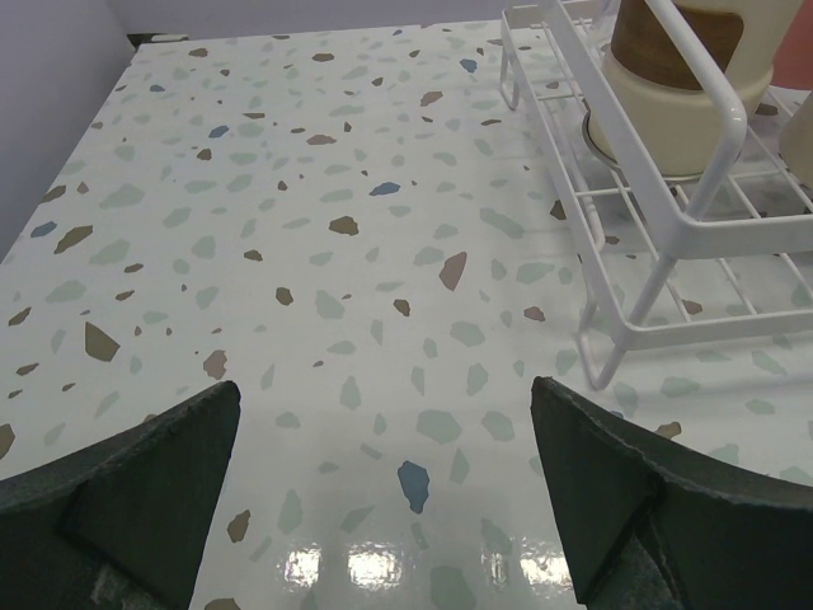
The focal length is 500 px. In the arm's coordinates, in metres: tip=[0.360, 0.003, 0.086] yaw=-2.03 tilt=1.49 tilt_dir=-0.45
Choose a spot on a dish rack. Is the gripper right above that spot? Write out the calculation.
Dish rack: at (734, 234)
Where the gripper would land: (410, 476)
Error right in the image ≈ 0.100 m
Error up in the image ≈ 0.028 m
Image right, in the arm's axes = (cos(yaw), sin(yaw)) = (cos(-2.03), sin(-2.03)) = (-0.443, -0.896)
Image up, in the arm's axes = (-sin(yaw), cos(yaw)) = (0.896, -0.443)
Move = error right · image right + error up · image up = 0.100 · (-0.443, -0.896) + 0.028 · (0.896, -0.443) = (-0.019, -0.102) m
New position = tip + move = (0.360, 0.003) + (-0.019, -0.102) = (0.341, -0.099) m
Distance to move = √((-0.019)² + (-0.102)²) = 0.104 m
Lined up (within 0.02 m)? 0.104 ≥ 0.02, so no
